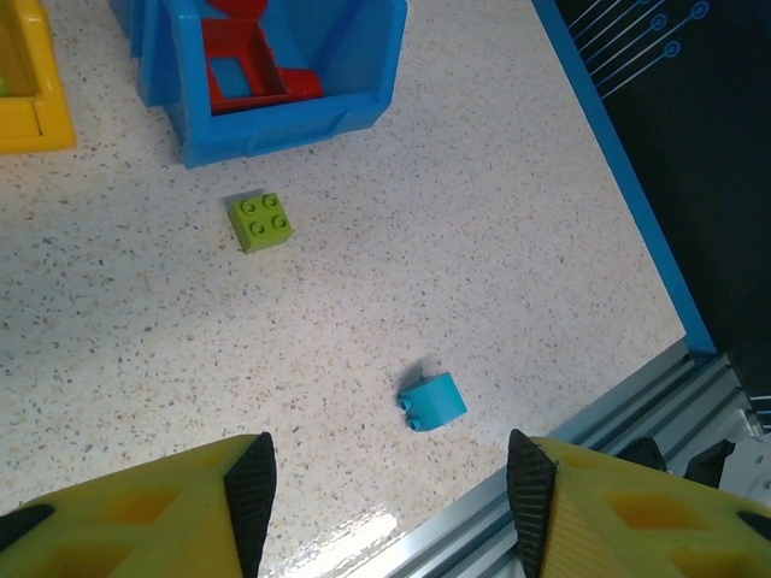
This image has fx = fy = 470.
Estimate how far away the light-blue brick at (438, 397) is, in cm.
34.0
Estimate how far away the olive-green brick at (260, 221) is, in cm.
31.6
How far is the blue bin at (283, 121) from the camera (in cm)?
31.1
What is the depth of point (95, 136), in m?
0.296
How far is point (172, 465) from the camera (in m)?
0.075
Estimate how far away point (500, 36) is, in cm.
54.2
